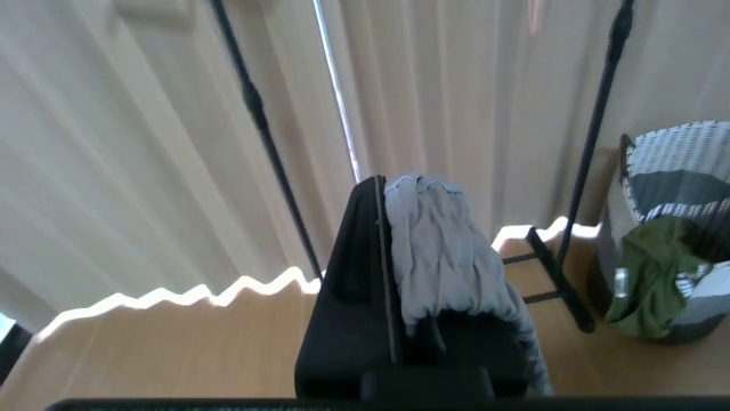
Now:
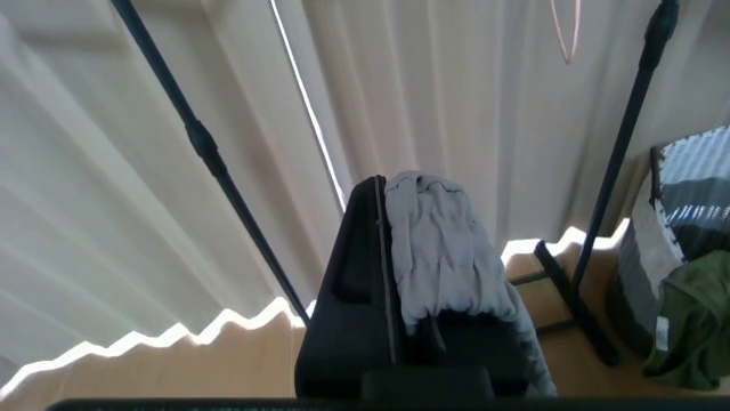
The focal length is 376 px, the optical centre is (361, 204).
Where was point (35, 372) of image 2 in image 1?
[71, 319]
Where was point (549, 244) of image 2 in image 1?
[539, 230]
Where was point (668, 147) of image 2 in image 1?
[639, 138]
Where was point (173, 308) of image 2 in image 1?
[200, 268]
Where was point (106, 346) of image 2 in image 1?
[136, 298]
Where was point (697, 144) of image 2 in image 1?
[666, 137]
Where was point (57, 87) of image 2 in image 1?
[137, 55]
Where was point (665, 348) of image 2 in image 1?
[622, 295]
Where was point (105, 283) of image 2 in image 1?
[143, 238]
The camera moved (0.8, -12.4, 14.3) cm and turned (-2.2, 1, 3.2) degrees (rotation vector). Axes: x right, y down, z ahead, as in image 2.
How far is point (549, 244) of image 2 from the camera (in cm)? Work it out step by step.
Same point in image 1: (539, 230)
Lens distortion: small
Without the rotation = (539, 230) rotated by (2.2, -1, -3.2) degrees = (532, 206)
Disparity in y = 206 - 244 = -38 px
Pixels from centre = 206 - 204 = 2 px
Depth = (focal length * move down - pixels from centre * move ahead) / disparity = (376 * (-12.4) - 2 * 14.3) / (-38) = (-4662.4 - 28.6) / (-38) = -4691 / (-38) = 123.4 cm
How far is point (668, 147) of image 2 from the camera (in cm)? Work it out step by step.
Same point in image 1: (639, 138)
Lens distortion: small
Without the rotation = (639, 138) rotated by (2.2, -1, -3.2) degrees = (627, 109)
Disparity in x = 627 - 668 = -41 px
Pixels from centre = 627 - 361 = 266 px
Depth = (focal length * move right - pixels from centre * move ahead) / disparity = (376 * 0.8 - 266 * 14.3) / (-41) = (300.8 - 3803.8) / (-41) = -3503 / (-41) = 85.4 cm
